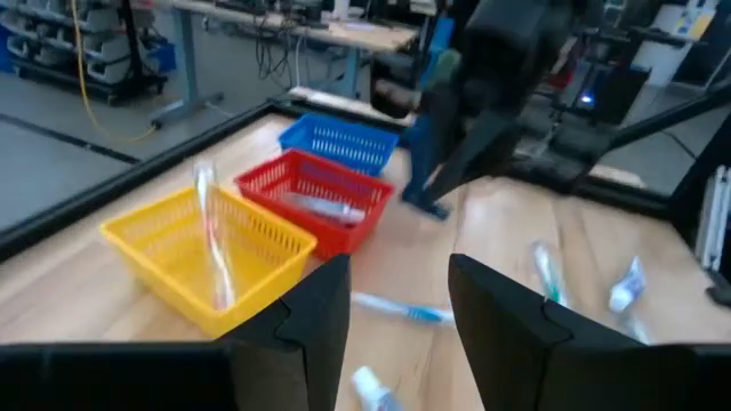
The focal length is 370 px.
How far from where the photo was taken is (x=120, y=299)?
1.040 feet

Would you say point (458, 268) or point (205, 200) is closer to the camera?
point (458, 268)

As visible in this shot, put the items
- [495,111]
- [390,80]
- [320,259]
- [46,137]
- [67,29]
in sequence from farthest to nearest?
[67,29]
[46,137]
[320,259]
[390,80]
[495,111]

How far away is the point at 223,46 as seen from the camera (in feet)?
13.139

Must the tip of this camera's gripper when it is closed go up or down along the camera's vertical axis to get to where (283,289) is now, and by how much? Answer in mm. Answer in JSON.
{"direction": "down", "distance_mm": 54}

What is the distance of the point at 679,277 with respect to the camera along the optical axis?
1.546ft

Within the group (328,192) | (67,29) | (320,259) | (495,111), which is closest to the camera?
(495,111)

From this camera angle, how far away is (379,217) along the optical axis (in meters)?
0.444

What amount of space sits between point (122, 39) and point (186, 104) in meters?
0.568

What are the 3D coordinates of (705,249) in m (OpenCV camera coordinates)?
(0.468, 0.056, 0.508)

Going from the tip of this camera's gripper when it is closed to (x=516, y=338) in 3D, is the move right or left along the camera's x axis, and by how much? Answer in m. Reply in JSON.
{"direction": "right", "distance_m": 0.017}

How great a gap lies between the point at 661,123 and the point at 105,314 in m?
0.714

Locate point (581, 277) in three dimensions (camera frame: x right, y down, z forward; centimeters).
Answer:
(25.6, 8.3, 44.0)

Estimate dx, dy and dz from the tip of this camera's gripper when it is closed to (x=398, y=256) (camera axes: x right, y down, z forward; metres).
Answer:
(0.023, 0.035, 0.314)

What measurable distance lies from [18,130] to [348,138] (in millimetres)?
2548

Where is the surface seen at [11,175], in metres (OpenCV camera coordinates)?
(-1.739, -0.164, 1.785)

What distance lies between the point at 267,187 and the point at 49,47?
3.107 m

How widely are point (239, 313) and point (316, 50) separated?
303.0 cm

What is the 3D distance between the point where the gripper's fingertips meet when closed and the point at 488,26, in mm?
192

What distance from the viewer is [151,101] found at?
273.0cm

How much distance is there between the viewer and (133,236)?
332 millimetres

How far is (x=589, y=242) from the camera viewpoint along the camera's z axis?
50.7 centimetres

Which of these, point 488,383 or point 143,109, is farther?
point 143,109

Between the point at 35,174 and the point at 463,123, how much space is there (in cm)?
232.4

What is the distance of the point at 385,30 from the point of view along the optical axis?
7.047 feet

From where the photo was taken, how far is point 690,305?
1.410 ft

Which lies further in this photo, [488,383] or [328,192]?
[328,192]
